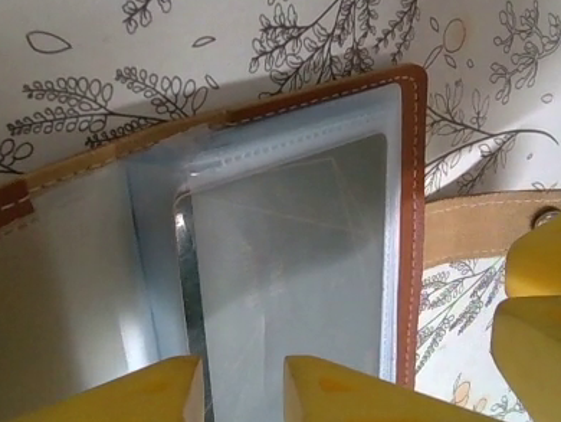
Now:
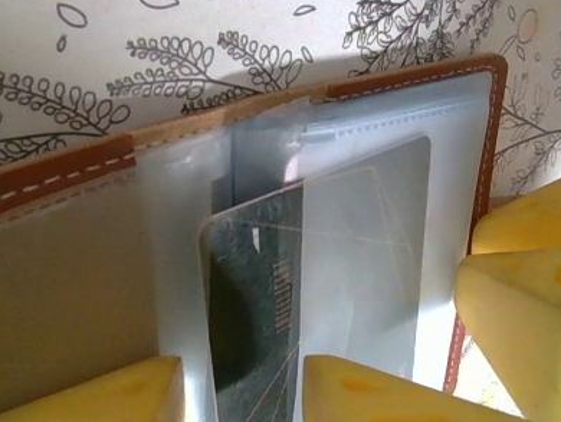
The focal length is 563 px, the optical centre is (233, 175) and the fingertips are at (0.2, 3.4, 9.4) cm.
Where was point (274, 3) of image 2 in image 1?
[170, 38]
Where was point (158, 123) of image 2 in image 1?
[52, 163]
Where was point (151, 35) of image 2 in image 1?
[47, 77]
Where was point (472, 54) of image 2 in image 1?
[393, 66]
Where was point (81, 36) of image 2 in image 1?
out of view
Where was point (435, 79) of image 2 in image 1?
[345, 95]
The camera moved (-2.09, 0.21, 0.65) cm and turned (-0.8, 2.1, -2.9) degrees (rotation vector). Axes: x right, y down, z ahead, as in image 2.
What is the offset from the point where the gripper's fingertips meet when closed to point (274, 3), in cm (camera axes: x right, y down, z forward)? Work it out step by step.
In image 1: (170, 38)
Lens distortion: small
With the camera's turn undone = (170, 38) rotated by (0.8, -2.1, 2.9) degrees = (156, 25)
Shift in x = 156 - 274 = -118 px
Pixels from centre = 156 - 233 = -77 px
Depth = (focal length * move right - pixels from centre * move ahead) / shift = (563 * (-2.09) - (-77) * 0.65) / (-118) = (-1176.67 - (-50.05)) / (-118) = -1126.62 / (-118) = 9.5 cm
Right of the camera = (x - centre x) * depth / focal length = (274 - 233) * 9.5 / 563 = 0.7 cm
Down from the camera = (y - centre y) * depth / focal length = (3 - 175) * 9.5 / 563 = -2.9 cm
From the fingertips = (right, down, depth) - fingertips = (0.7, -2.9, 9.5) - (0.2, 3.4, 9.4) = (0.5, -6.3, 0.1) cm
Between the fingers? no
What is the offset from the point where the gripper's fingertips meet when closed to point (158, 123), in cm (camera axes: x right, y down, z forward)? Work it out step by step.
In image 1: (52, 163)
Lens distortion: small
With the camera's turn undone = (52, 163) rotated by (0.8, -2.1, 2.9) degrees = (30, 145)
Shift in x = 30 - 158 = -128 px
Pixels from centre = 30 - 233 = -203 px
Depth = (focal length * move right - pixels from centre * move ahead) / shift = (563 * (-2.09) - (-203) * 0.65) / (-128) = (-1176.67 - (-131.95)) / (-128) = -1044.72 / (-128) = 8.2 cm
Right of the camera = (x - centre x) * depth / focal length = (158 - 233) * 8.2 / 563 = -1.1 cm
Down from the camera = (y - centre y) * depth / focal length = (123 - 175) * 8.2 / 563 = -0.8 cm
From the fingertips = (right, down, depth) - fingertips = (-1.1, -0.8, 8.2) - (0.2, 3.4, 9.4) = (-1.3, -4.2, -1.2) cm
Between the fingers? no
